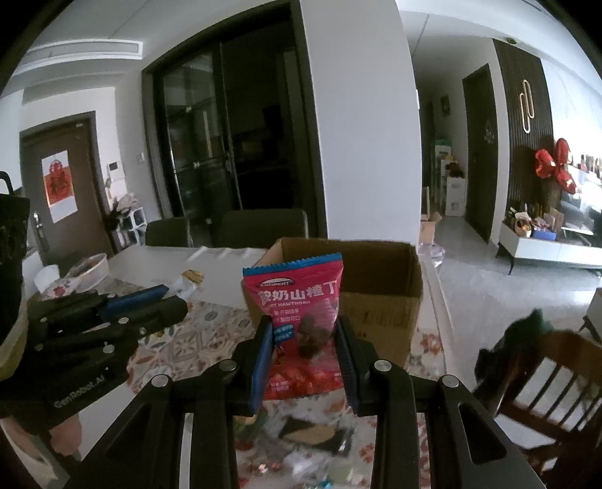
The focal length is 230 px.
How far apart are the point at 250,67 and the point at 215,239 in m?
1.476

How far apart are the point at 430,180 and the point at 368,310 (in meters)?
3.800

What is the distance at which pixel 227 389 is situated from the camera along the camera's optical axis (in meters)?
0.064

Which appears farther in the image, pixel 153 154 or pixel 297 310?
pixel 153 154

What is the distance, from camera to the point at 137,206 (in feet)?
5.998

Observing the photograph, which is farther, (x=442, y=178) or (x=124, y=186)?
(x=442, y=178)

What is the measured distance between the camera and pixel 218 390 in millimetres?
61

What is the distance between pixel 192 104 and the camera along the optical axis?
1400 mm

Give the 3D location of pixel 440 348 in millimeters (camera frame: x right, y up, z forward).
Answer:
(228, -151, 321)

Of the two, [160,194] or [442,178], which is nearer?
[160,194]

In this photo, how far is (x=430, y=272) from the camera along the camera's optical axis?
52.4cm

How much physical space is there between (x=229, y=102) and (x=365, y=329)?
5.803ft

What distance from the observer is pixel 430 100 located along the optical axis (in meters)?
2.952

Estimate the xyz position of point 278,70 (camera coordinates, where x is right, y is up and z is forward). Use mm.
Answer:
(-182, 1314, 1212)

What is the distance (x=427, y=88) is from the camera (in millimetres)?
2787

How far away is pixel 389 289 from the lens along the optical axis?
1.271 feet

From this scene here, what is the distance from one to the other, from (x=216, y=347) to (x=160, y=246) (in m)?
0.788

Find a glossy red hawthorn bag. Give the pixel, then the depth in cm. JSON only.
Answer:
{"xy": [297, 301], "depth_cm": 11.5}
